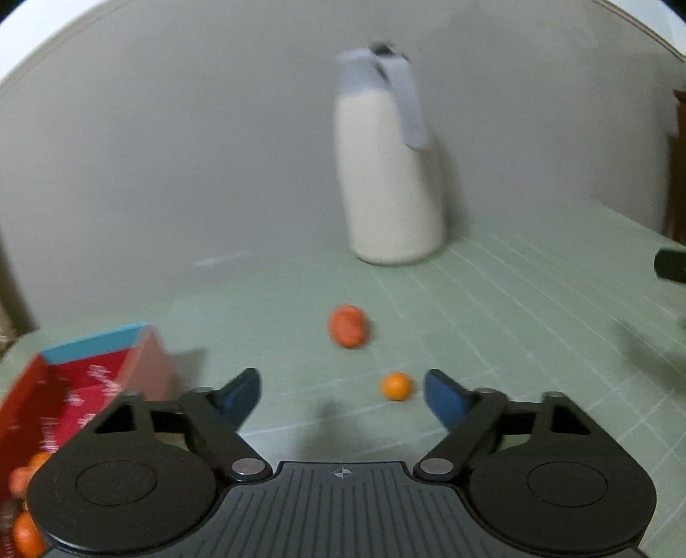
[request] The small orange fruit at (397, 387) width? Round it.
[reply] It's about 2 centimetres across.
[request] Could you tell me how far apart the small orange fruit at (397, 387) and the larger red-orange fruit at (347, 326) really are? Round it.
[reply] I get 7 centimetres.
[request] Need depth of the red box from the camera. Round it.
[reply] Maybe 25 centimetres.
